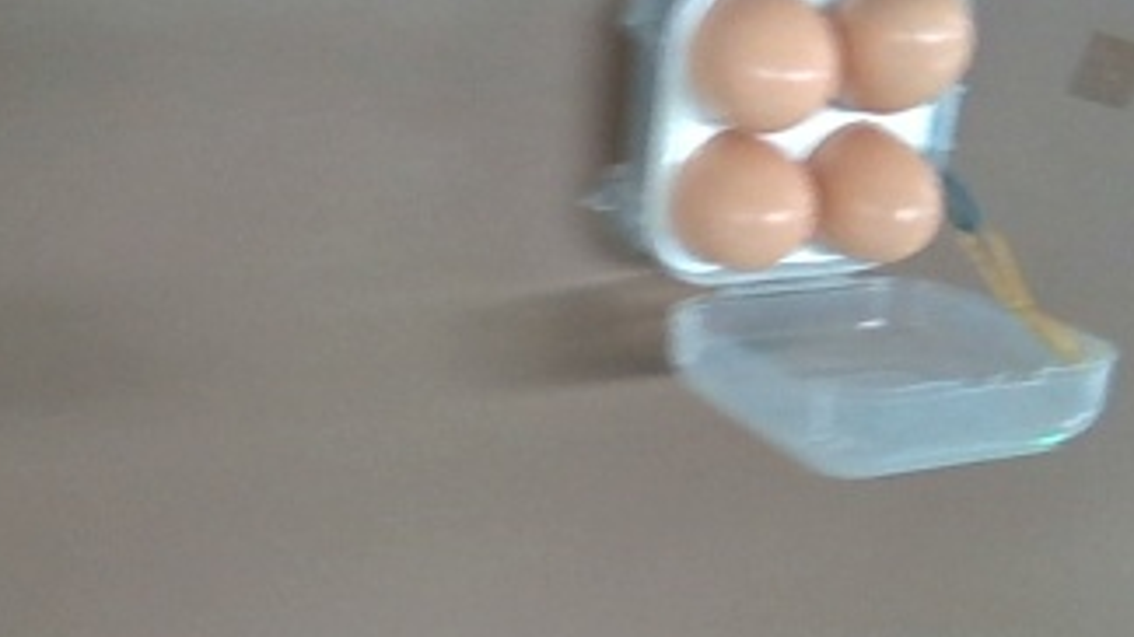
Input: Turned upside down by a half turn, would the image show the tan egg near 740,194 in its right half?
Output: no
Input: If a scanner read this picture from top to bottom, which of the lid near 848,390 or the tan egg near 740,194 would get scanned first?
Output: the tan egg
